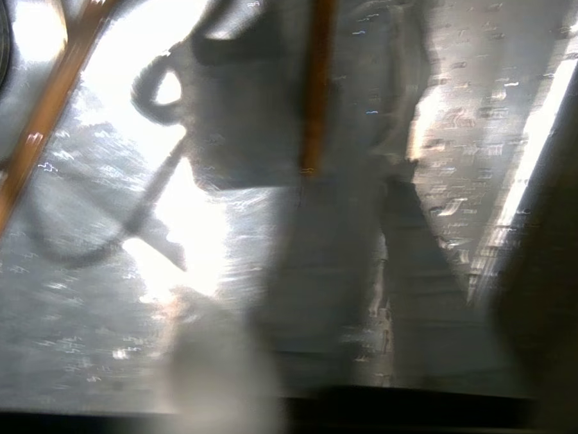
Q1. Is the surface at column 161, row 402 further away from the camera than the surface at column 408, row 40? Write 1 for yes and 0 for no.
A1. 1

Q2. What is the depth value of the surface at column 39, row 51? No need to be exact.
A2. 14cm from the camera.

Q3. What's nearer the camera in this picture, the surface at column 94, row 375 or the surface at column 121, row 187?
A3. Should be the surface at column 121, row 187.

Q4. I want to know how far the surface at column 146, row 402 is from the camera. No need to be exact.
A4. The surface at column 146, row 402 sits about 22cm away.

